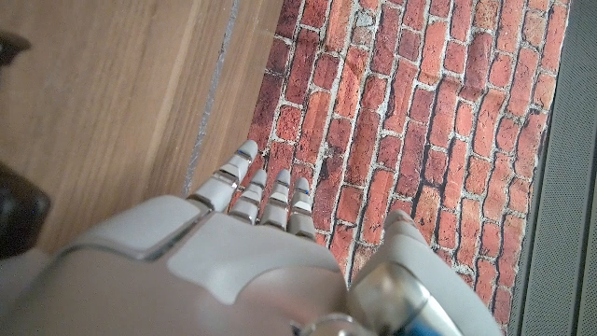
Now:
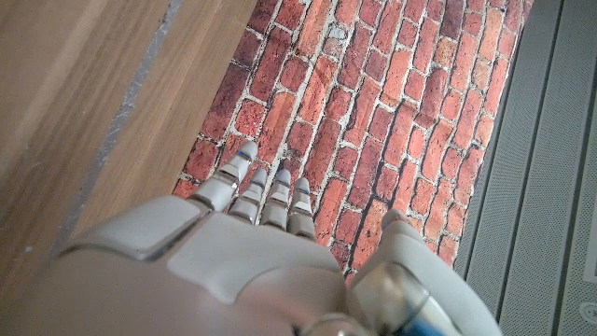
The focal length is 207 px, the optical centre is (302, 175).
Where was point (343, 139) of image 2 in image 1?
[384, 128]
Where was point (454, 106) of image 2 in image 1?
[504, 71]
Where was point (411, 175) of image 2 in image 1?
[462, 155]
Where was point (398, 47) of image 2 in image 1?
[432, 19]
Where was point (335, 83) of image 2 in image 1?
[368, 72]
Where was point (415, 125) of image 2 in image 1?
[460, 100]
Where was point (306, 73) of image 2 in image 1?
[337, 68]
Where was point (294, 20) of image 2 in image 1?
[319, 17]
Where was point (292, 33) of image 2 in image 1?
[319, 30]
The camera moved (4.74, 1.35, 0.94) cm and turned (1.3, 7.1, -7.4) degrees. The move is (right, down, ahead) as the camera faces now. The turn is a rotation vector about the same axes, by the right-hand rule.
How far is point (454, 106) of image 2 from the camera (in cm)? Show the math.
Same point in image 1: (504, 71)
Lens distortion: small, but non-square pixels can throw off triangulation
Estimated depth ≈ 65.4 cm
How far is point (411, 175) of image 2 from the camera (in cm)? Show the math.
Same point in image 1: (462, 155)
Lens distortion: small
With the camera's turn undone = (462, 155) rotated by (-1.3, -7.1, 7.4) degrees = (425, 179)
Shift in x = 425 − 411 = 14 px
Pixels from centre = 425 − 302 = 123 px
Depth = (focal length × move right − pixels from centre × move ahead) / shift = (207 × 4.74 − 123 × 0.94) / 14 = (981.18 − 115.62) / 14 = 865.56 / 14 = 61.8 cm
